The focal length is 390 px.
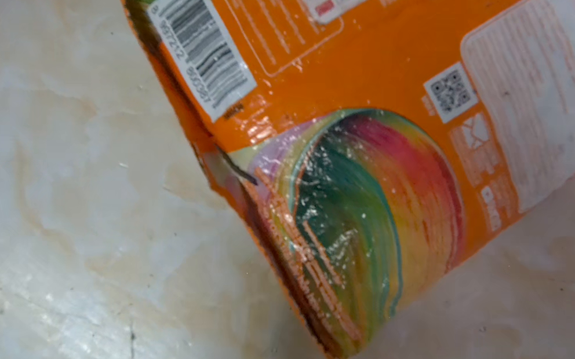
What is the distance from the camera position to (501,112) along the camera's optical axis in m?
0.099

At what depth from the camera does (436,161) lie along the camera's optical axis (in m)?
0.096

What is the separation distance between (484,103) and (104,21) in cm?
12.0

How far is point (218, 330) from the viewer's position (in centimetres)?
12.9

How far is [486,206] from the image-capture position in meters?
0.100

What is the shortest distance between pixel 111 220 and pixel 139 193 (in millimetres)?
11

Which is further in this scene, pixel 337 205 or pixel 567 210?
pixel 567 210

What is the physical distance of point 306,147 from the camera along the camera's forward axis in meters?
0.095

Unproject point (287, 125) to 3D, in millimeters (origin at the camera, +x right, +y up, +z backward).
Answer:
(1, 12, -96)

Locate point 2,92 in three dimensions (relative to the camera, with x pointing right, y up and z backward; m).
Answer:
(-0.085, 0.025, -0.134)

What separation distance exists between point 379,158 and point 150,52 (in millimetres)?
66

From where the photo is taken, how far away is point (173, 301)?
0.425ft

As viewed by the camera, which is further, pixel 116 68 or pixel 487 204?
pixel 116 68

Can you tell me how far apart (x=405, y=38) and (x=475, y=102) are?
0.080 ft

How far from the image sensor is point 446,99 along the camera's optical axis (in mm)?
97

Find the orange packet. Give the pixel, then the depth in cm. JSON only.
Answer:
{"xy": [384, 88], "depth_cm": 9.6}

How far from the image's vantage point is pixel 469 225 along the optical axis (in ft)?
0.330
